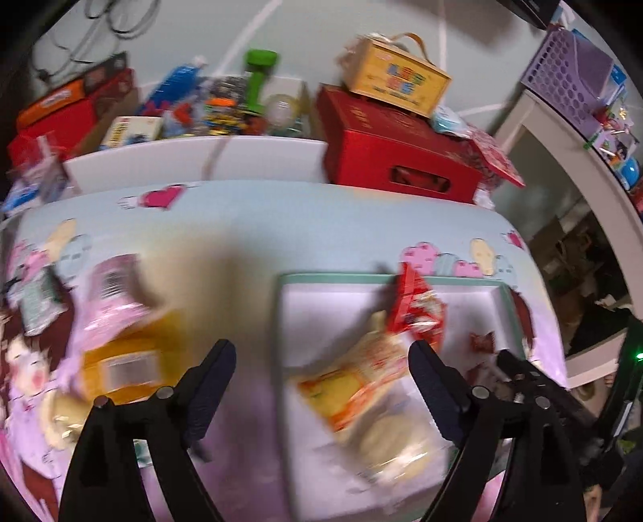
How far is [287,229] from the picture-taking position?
0.26 metres

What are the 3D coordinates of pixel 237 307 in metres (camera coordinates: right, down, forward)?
(-0.073, 0.027, 0.207)

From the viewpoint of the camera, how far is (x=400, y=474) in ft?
0.42

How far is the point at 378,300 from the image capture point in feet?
0.79

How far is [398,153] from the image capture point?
360mm

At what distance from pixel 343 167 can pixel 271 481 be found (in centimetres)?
40.1

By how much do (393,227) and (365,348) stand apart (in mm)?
181

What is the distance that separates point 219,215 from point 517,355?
0.40 metres

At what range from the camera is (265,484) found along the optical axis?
0.14m

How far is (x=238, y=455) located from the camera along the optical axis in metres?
0.15

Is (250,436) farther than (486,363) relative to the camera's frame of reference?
No

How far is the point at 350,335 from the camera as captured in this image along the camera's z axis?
0.22m

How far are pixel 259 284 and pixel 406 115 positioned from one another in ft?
1.62

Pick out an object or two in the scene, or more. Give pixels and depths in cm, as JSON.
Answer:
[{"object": "red snack packet", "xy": [416, 309], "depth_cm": 20.5}, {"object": "orange-yellow packet", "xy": [361, 378], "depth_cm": 16.3}, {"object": "yellow packet", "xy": [124, 369], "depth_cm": 11.8}, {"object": "pink packet", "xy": [112, 297], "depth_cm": 13.1}, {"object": "small brown-red candy", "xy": [482, 341], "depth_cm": 23.5}, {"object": "white bin", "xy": [200, 160], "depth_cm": 27.2}]

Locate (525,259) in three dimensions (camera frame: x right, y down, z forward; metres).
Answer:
(0.397, -0.032, 0.355)

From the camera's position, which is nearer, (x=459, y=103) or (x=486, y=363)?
(x=486, y=363)

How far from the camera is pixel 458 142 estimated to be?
1.522ft
